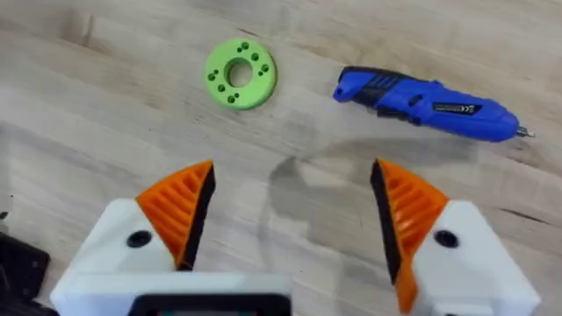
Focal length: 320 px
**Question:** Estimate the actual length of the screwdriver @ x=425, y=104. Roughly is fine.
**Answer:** It comes to about 191 millimetres.

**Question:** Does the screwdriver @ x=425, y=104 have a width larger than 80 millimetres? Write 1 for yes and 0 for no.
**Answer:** 0

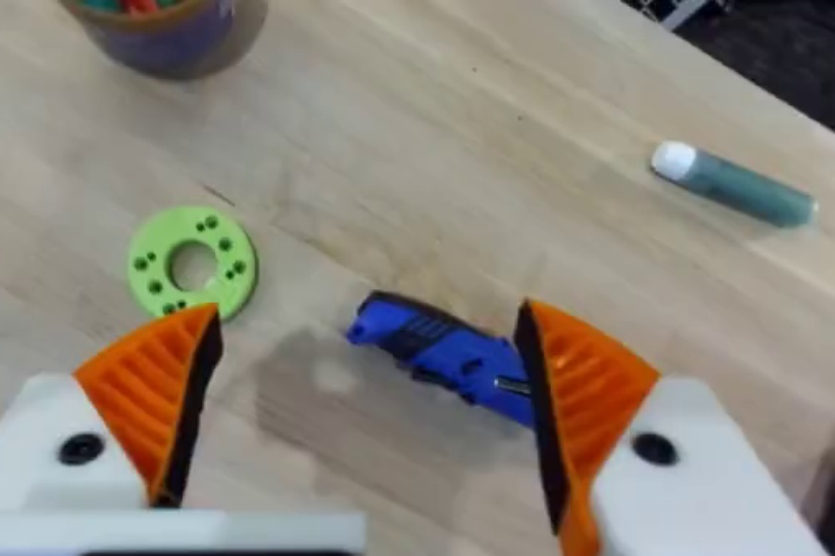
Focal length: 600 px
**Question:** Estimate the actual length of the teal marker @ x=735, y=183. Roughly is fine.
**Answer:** It comes to about 137 millimetres.

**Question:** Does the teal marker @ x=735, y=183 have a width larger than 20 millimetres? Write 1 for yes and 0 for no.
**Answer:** 1

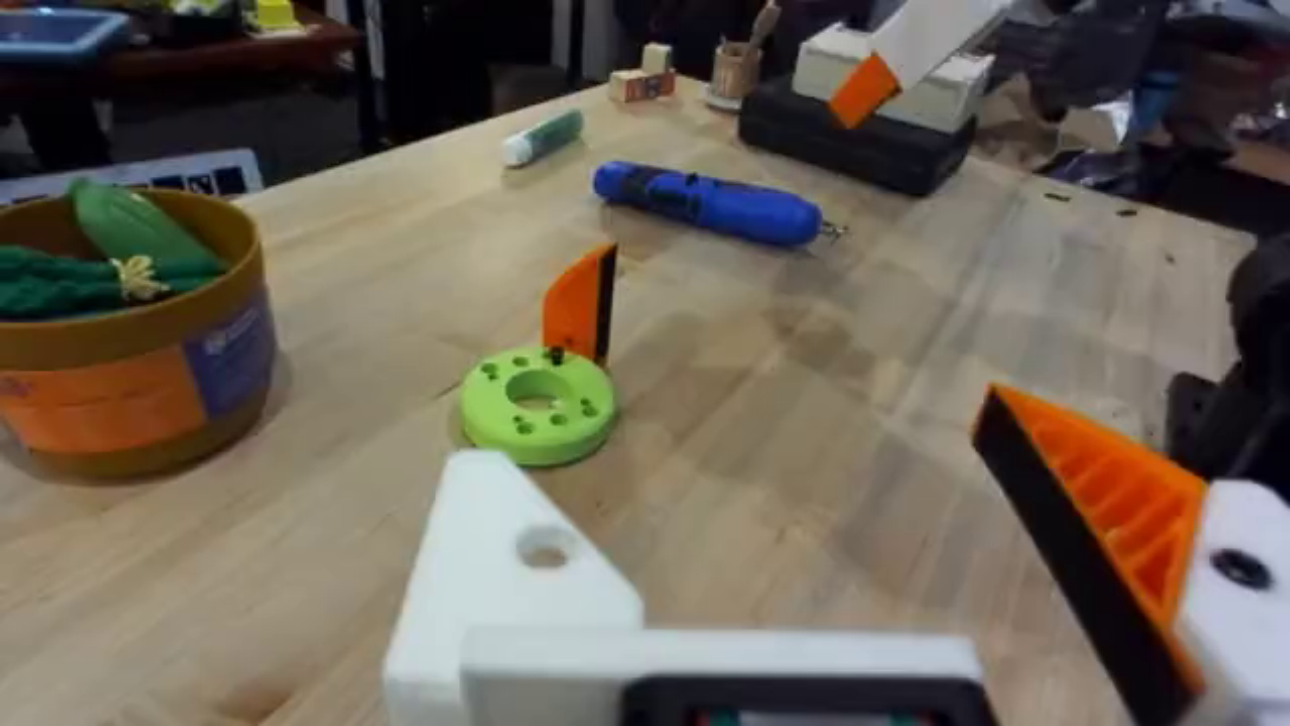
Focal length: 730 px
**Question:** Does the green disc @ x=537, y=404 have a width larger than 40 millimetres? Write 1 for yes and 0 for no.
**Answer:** 1

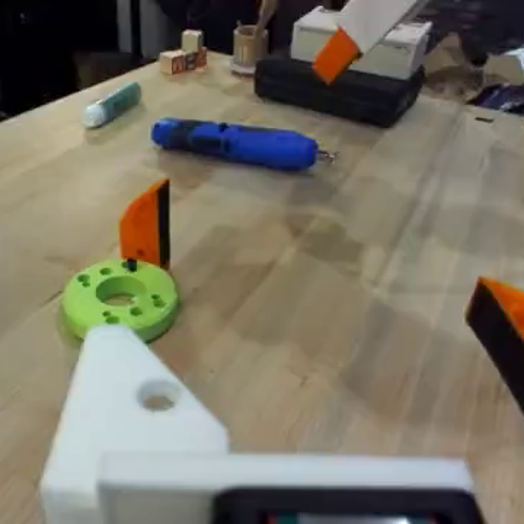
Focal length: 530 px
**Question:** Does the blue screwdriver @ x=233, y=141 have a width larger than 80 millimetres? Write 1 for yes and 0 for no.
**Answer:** 0

